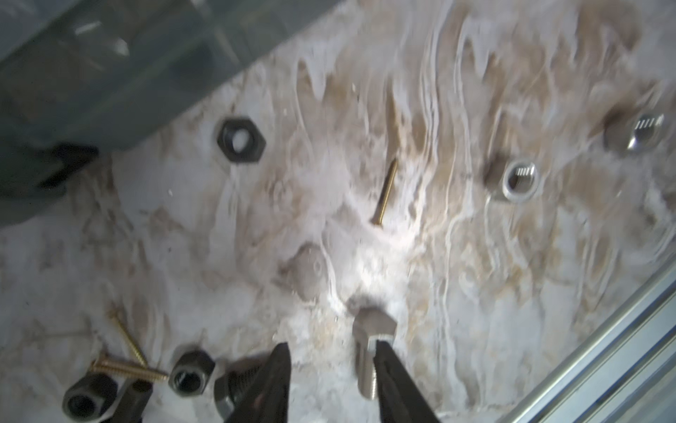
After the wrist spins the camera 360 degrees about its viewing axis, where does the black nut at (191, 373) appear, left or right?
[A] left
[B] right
A

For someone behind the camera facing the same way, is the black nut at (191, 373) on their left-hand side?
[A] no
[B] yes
B

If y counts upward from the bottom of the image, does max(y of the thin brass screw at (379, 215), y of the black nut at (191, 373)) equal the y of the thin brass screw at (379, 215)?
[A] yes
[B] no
A

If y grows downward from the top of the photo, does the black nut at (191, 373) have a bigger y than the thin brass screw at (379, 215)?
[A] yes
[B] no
A

